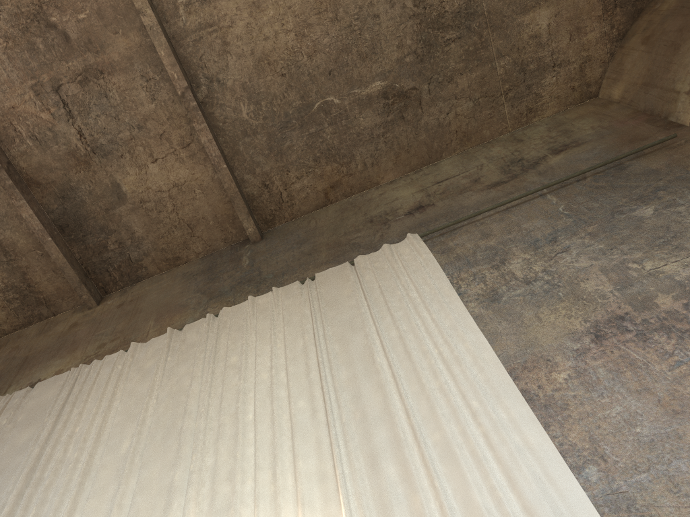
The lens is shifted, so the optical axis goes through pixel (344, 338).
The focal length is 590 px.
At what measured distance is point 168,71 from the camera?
884 centimetres

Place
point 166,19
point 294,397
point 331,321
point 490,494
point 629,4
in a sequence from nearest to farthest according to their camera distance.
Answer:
point 490,494 < point 294,397 < point 331,321 < point 166,19 < point 629,4

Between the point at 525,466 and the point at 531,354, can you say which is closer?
the point at 525,466

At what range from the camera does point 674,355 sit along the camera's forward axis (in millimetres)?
4779

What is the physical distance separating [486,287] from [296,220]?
4.91m

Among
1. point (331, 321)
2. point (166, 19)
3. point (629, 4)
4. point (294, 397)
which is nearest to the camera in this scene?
point (294, 397)

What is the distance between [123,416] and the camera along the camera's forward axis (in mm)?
6761

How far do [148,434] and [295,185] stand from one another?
5625 millimetres

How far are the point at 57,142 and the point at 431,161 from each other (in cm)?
619

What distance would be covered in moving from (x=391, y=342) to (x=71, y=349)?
5864mm

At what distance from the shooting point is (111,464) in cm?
607

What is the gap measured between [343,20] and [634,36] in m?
4.68

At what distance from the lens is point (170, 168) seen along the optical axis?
9.91m

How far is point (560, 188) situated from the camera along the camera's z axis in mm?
7883

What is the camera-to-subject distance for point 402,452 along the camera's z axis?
4719mm

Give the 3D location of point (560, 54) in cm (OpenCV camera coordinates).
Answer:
(356, -468, 976)

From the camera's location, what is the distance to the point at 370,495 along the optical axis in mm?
4531

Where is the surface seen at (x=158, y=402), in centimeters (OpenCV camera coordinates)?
(-212, 73, 670)

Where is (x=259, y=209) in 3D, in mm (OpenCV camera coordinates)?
(-1505, -2276, 10455)

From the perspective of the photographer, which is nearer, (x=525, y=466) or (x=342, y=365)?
(x=525, y=466)

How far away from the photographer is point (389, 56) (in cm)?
945

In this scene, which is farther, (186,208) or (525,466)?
(186,208)

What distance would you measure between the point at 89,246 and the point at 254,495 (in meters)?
7.17
